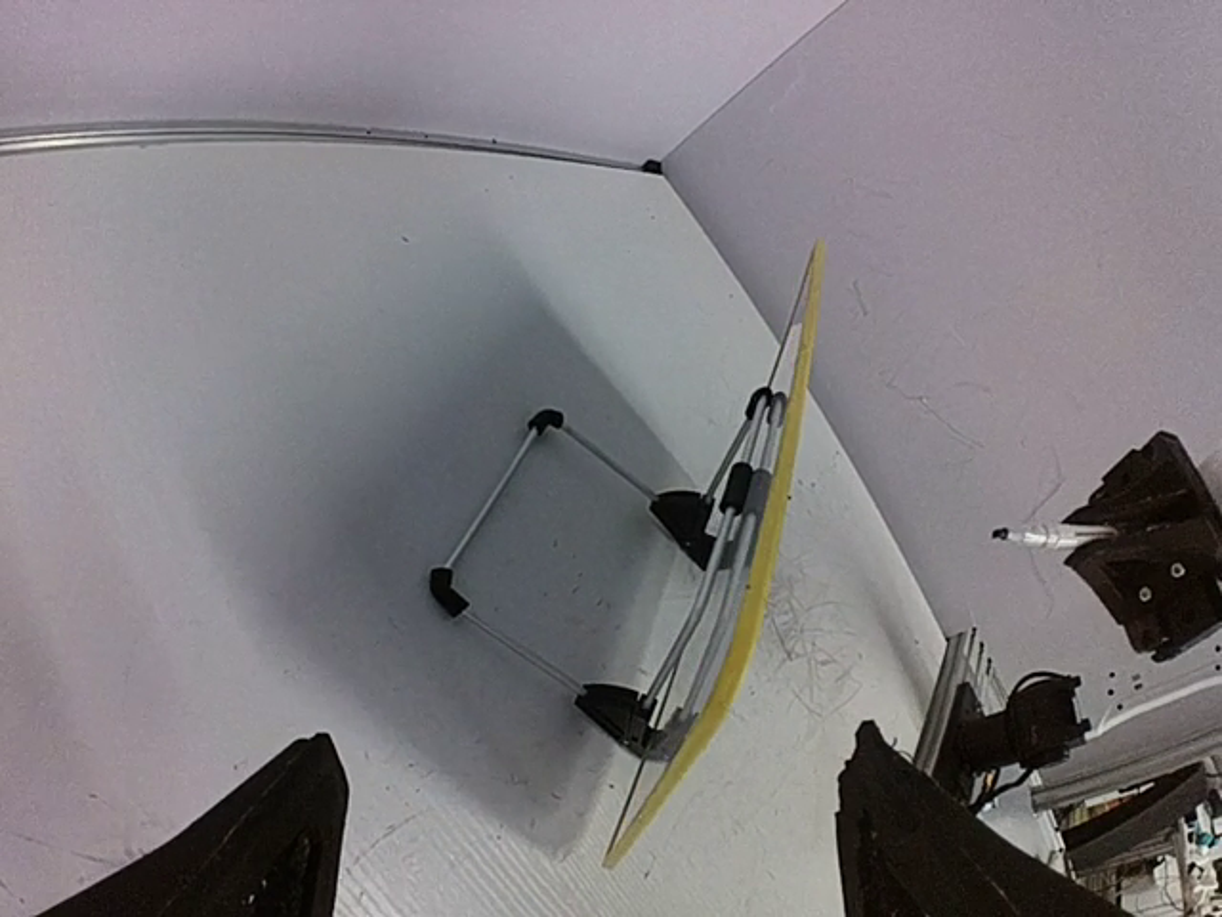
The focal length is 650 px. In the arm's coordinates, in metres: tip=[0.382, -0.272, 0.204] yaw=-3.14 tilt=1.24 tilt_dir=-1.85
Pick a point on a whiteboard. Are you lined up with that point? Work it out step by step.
Whiteboard: pixel (755, 574)
Going straight down, the gripper lands at: (282, 820)
Offset right in the picture: about 0.052 m
Offset up in the picture: about 0.056 m
Picture right, in the arm's axes = (cos(yaw), sin(yaw)) = (cos(-3.14), sin(-3.14)) = (-1.000, -0.002)
Picture up, in the arm's axes = (-sin(yaw), cos(yaw)) = (0.002, -1.000)
Move = offset right * picture right + offset up * picture up = 0.052 * (-1.000, -0.002) + 0.056 * (0.002, -1.000) = (-0.052, -0.056) m
Goal = tip + move = (0.382, -0.272) + (-0.052, -0.056) = (0.330, -0.328) m
Length of the move = sqrt((-0.052)^2 + (-0.056)^2) = 0.076 m
Lined up (within 0.02 m)? 0.076 >= 0.02, so no
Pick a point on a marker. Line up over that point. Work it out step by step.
Marker: pixel (1041, 539)
Going straight down, the gripper lands at: (282, 820)
Offset right in the picture: about 0.198 m
Offset up in the picture: about 0.095 m
Picture right, in the arm's axes = (cos(yaw), sin(yaw)) = (cos(-3.14), sin(-3.14)) = (-1.000, -0.002)
Picture up, in the arm's axes = (-sin(yaw), cos(yaw)) = (0.002, -1.000)
Move = offset right * picture right + offset up * picture up = 0.198 * (-1.000, -0.002) + 0.095 * (0.002, -1.000) = (-0.198, -0.095) m
Goal = tip + move = (0.382, -0.272) + (-0.198, -0.095) = (0.184, -0.367) m
Length of the move = sqrt((-0.198)^2 + (-0.095)^2) = 0.220 m
Already lined up (within 0.02 m)? 0.220 >= 0.02, so no
